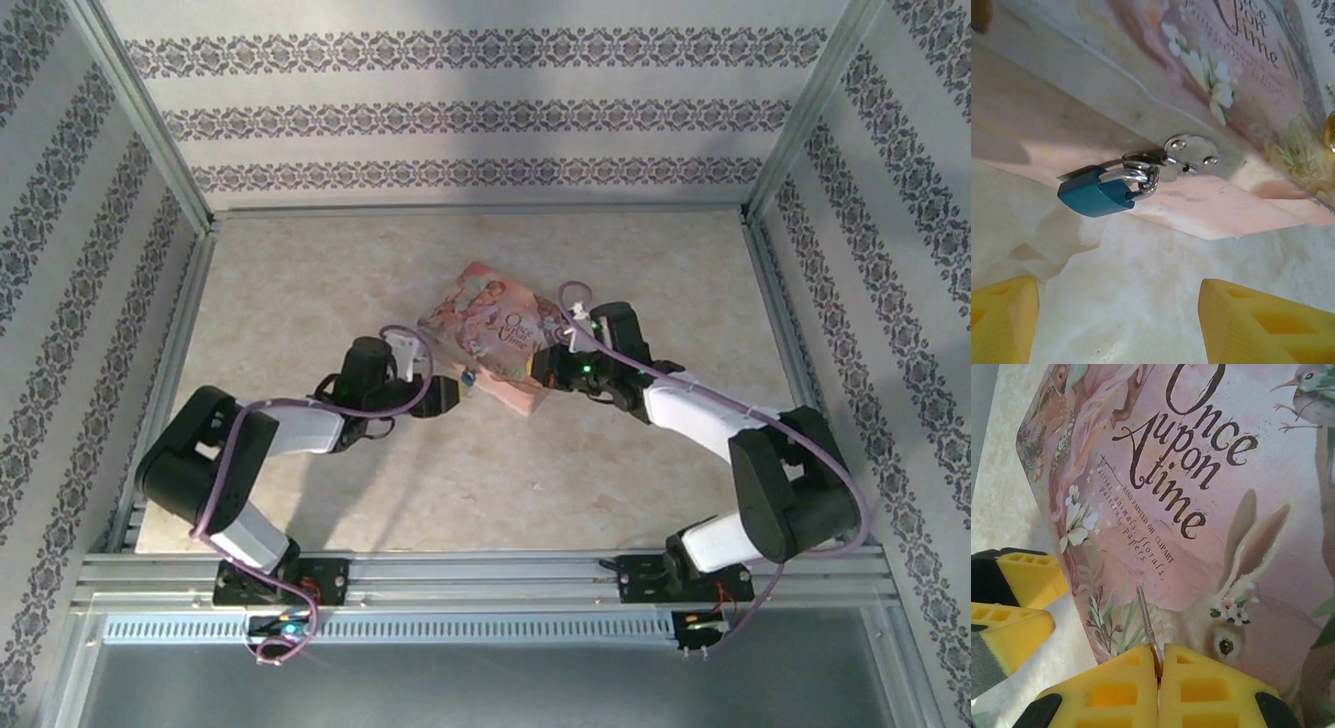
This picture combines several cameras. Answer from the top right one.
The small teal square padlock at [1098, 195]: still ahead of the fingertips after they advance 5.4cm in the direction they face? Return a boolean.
False
